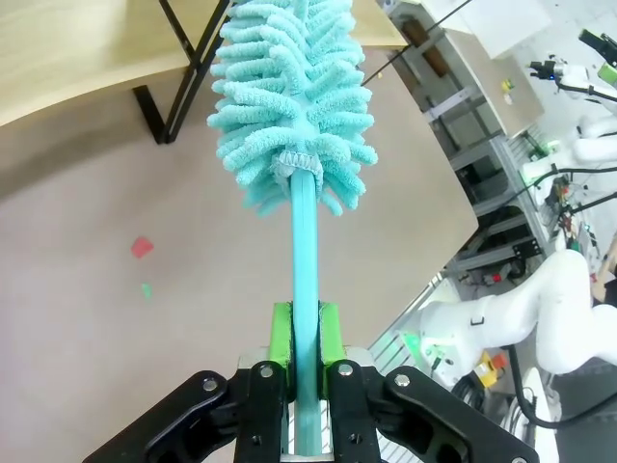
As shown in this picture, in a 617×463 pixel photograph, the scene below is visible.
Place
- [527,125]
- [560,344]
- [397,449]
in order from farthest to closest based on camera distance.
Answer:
1. [527,125]
2. [397,449]
3. [560,344]

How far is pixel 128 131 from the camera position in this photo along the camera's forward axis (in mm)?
404

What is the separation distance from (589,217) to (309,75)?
2806 millimetres

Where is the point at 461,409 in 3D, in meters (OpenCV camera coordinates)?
(0.043, 0.049, 0.085)

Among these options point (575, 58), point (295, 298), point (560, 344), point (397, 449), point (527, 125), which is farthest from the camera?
point (575, 58)

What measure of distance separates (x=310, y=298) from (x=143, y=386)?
320 mm

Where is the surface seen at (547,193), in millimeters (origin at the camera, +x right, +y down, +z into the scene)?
(1166, -215, 1439)

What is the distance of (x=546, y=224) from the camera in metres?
1.493

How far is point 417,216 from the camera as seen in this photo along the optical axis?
2.185 feet

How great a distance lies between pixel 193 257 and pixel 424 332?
572 mm

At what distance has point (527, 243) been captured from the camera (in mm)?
1540

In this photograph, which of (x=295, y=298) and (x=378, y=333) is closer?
(x=295, y=298)

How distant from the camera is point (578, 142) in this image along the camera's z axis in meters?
1.185

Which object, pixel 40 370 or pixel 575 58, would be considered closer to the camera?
pixel 40 370

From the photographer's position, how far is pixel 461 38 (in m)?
1.411

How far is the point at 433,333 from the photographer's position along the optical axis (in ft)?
2.437

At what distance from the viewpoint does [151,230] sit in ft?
1.292

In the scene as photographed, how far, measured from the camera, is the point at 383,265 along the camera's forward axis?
581 millimetres

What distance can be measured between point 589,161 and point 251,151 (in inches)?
65.40

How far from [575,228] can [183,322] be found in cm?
212.0

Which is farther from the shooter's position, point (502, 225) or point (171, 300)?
point (502, 225)

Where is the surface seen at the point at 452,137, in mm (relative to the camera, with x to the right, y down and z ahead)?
(1158, -808, 2607)

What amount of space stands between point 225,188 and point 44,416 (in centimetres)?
36.9
